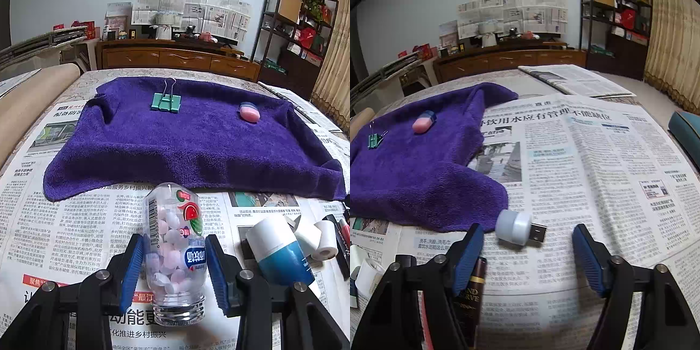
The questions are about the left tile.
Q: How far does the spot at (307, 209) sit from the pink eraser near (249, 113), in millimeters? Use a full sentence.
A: The spot at (307, 209) lies at a distance from the pink eraser near (249, 113) of about 175 mm.
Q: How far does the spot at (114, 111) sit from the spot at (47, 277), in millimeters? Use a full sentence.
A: The spot at (114, 111) lies at a distance from the spot at (47, 277) of about 216 mm.
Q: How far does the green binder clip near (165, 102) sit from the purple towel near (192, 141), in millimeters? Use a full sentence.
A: The green binder clip near (165, 102) lies at a distance from the purple towel near (192, 141) of about 93 mm.
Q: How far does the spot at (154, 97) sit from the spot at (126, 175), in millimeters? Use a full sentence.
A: The spot at (154, 97) lies at a distance from the spot at (126, 175) of about 159 mm.
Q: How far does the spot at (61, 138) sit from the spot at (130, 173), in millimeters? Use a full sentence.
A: The spot at (61, 138) lies at a distance from the spot at (130, 173) of about 133 mm.
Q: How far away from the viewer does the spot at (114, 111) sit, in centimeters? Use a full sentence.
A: In camera coordinates, the spot at (114, 111) has a depth of 24.2 cm.
